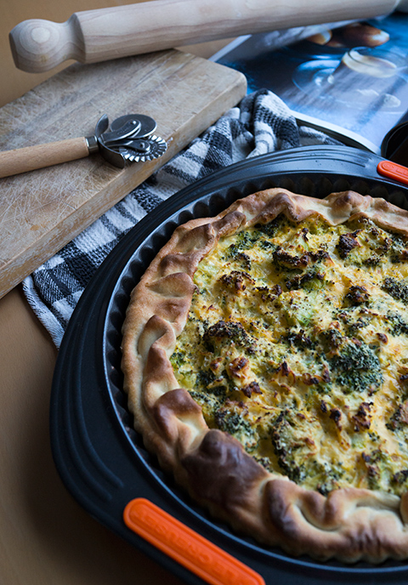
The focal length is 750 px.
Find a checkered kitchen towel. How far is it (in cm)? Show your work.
Pixel: (173, 176)
Opposite edges: (28, 301), (283, 105)
Size in the image = √((283 - 28)² + (301 - 105)²) = 322 px
True size ≈ 28.7 cm
Distance = focal length × true size / size in the image = 750 × 28.7 / 322 = 66.8 cm
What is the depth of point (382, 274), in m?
0.560
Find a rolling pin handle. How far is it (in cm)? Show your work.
Pixel: (45, 43)
Opposite edges: (11, 49), (82, 37)
Size in the image = √((82 - 11)² + (49 - 37)²) = 72 px
True size ≈ 6.6 cm
Distance = focal length × true size / size in the image = 750 × 6.6 / 72 = 68.8 cm
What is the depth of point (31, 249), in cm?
59.6
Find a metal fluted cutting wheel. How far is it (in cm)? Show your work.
Pixel: (144, 149)
Opposite edges: (121, 154), (166, 144)
Size in the image = √((166 - 121)² + (154 - 144)²) = 46 px
True size ≈ 3.9 cm
Distance = focal length × true size / size in the image = 750 × 3.9 / 46 = 63.6 cm
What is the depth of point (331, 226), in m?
0.584
